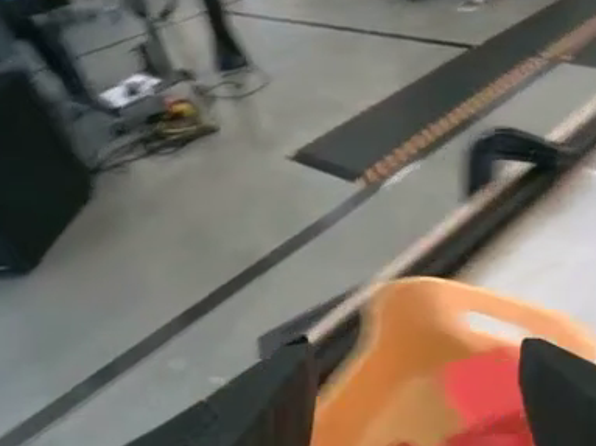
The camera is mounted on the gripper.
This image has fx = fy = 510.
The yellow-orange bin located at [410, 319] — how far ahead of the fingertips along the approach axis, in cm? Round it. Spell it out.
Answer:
Thirteen centimetres
